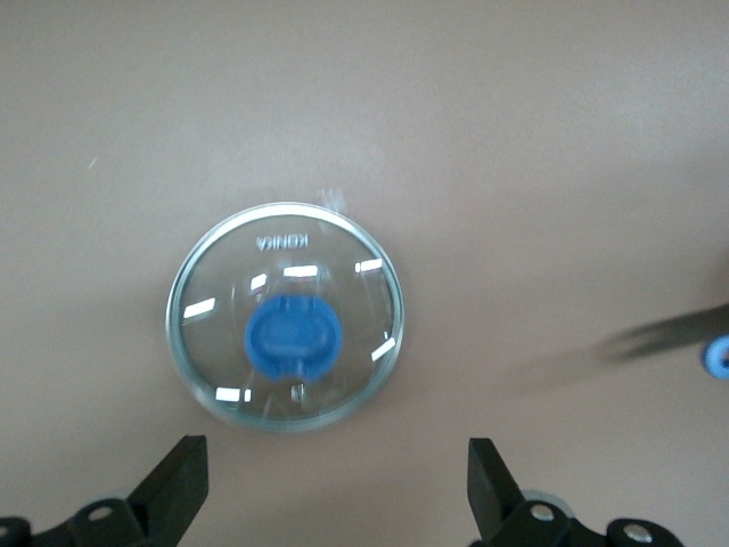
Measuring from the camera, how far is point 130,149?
295 mm

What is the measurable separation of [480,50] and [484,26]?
18 mm

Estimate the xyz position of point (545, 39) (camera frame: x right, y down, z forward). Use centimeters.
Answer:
(13.8, -18.6, 34.1)

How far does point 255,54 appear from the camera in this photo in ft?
0.99

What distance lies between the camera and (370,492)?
0.37 m

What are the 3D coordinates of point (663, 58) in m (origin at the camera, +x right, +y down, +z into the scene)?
(0.245, -0.182, 0.364)

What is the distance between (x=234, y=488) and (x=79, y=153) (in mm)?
268

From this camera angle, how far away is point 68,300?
0.30 m

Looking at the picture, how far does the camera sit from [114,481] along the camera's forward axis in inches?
12.82

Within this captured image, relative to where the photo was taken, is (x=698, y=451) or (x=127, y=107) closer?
(x=127, y=107)

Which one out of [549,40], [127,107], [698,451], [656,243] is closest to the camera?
[127,107]

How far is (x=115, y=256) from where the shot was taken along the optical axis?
0.30 m

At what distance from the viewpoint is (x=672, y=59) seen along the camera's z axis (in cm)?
36.5

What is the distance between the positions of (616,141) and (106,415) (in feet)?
1.49

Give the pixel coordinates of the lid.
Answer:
[286,348]

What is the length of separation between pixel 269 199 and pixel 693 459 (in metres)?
0.47

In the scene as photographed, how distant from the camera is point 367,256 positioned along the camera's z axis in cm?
33.4

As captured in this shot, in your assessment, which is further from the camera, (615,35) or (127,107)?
(615,35)
